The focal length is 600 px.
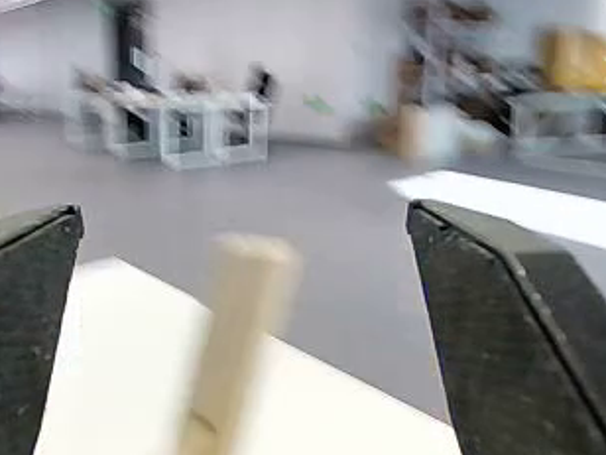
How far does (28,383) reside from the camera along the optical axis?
7.7cm

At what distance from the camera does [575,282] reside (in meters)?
0.070

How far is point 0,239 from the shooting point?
7.6 cm

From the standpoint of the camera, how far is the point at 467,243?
3.29 inches

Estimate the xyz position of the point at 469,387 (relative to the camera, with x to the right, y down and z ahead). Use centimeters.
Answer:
(2.0, 1.9, 7.8)

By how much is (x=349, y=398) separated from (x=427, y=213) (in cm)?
52.7

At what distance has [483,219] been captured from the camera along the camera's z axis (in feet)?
0.292

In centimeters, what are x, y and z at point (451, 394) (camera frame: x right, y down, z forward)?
(1.9, 2.2, 8.4)

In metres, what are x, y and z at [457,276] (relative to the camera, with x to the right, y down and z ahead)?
(0.021, 0.006, 0.085)

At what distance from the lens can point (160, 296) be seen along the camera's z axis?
82.3 cm

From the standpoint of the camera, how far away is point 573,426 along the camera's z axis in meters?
0.063

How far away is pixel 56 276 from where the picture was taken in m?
0.090

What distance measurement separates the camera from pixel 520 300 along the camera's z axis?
7.0 centimetres
